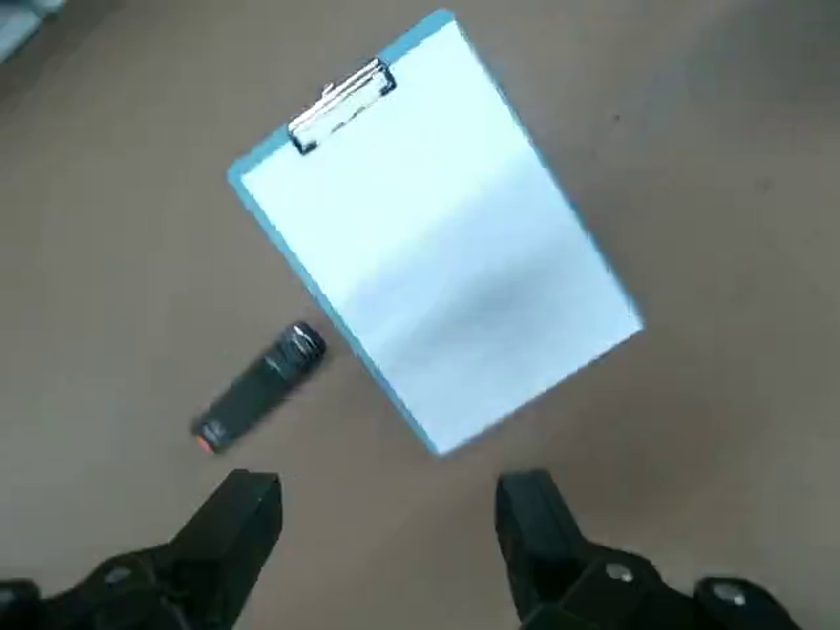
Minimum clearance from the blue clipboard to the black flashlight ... 1.6 cm
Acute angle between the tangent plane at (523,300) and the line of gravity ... 90 degrees
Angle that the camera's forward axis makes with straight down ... 11 degrees
